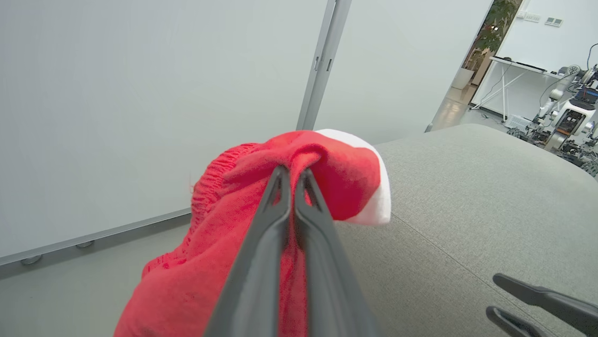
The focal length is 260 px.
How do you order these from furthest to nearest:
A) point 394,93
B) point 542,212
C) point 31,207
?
point 394,93, point 542,212, point 31,207

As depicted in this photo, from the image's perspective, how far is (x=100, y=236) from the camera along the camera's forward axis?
22.08 inches

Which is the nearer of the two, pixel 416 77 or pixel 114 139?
pixel 114 139

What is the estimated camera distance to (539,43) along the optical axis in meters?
3.028

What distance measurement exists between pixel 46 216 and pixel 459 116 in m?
3.896

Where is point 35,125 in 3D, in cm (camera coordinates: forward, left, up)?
(37.9, 42.6, 7.0)

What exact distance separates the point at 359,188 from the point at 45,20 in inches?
19.14

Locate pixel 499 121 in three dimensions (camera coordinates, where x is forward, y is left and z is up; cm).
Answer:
(344.8, -262.2, 61.7)

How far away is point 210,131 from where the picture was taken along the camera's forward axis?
606 mm

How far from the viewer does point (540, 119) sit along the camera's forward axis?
2.129 metres

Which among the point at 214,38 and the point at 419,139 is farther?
the point at 419,139

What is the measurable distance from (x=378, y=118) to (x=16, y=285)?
1.182 metres

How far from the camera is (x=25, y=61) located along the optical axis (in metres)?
0.331

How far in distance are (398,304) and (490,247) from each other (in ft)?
0.554

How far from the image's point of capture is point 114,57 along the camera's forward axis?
405 mm

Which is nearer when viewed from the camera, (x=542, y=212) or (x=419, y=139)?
(x=542, y=212)

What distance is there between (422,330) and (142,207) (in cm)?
61.0

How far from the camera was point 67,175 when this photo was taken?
0.450 m

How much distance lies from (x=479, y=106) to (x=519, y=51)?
0.829 meters

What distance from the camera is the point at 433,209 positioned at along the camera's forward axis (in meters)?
0.465

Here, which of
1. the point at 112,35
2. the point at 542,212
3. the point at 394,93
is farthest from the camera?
the point at 394,93

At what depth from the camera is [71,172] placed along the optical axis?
1.483 ft

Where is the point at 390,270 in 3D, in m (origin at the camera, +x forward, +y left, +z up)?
(0.445, -0.151, -0.169)
